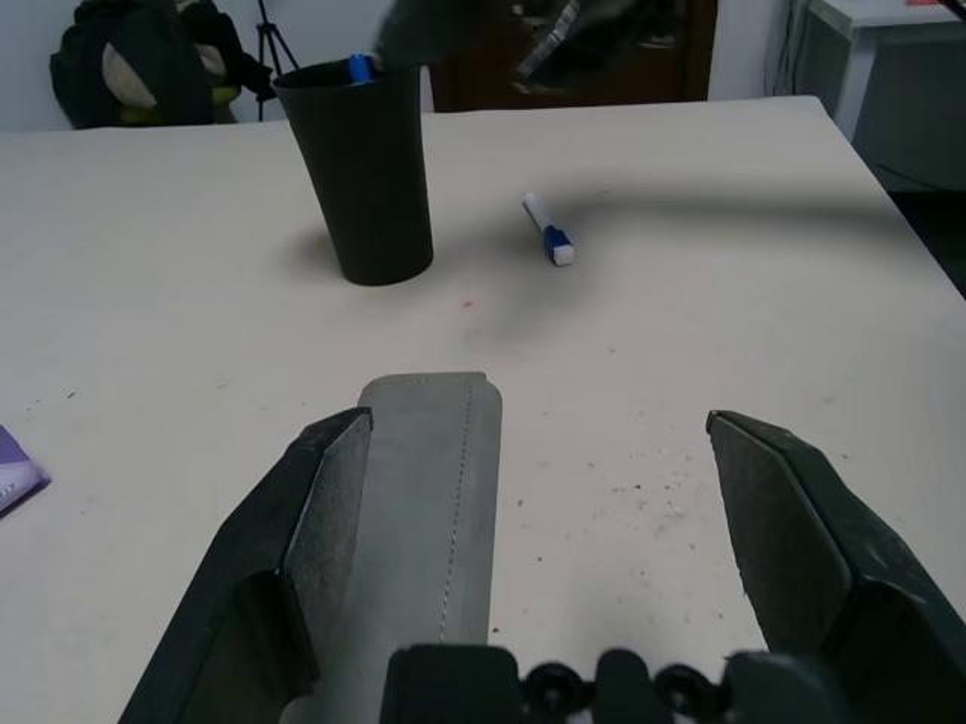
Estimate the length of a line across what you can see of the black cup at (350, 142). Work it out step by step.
True size: about 13.7 cm
Opposite edges: (345, 59), (361, 284)
Size in the image = sqrt((361 - 345)^2 + (284 - 59)^2) = 226 px
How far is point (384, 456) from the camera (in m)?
0.214
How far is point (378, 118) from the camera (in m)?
0.308
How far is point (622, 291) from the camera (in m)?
0.336
